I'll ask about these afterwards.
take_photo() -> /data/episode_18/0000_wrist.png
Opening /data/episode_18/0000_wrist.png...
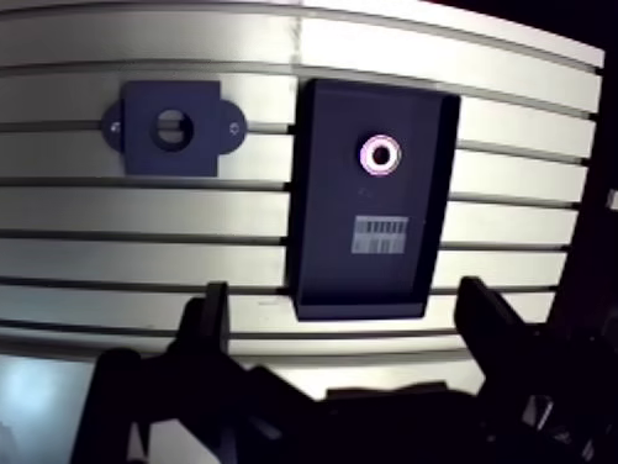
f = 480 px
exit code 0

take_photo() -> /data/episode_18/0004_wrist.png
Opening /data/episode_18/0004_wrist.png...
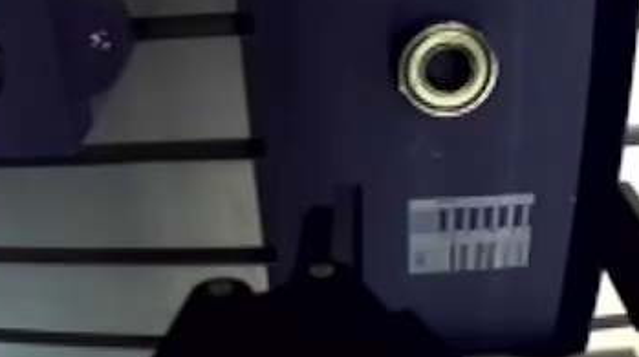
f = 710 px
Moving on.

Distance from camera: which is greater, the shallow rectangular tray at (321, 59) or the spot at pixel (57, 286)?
The spot at pixel (57, 286).
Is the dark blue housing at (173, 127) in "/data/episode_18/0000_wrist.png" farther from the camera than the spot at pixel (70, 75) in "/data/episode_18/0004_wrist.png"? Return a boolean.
True
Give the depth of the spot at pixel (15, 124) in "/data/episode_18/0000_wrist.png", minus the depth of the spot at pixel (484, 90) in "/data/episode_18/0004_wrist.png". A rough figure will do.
11 centimeters.
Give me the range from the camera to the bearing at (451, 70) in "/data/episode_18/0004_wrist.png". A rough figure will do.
Approximately 24 centimeters.
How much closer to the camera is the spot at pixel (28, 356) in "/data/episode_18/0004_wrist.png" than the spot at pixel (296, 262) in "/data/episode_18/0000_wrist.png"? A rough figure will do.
8 centimeters.
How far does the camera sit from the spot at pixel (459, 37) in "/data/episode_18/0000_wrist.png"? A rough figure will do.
Approximately 39 centimeters.
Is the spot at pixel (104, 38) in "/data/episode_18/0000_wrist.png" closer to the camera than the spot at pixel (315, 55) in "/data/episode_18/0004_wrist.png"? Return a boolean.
False
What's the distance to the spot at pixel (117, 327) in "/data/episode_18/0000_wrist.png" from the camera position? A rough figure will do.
Approximately 43 centimeters.
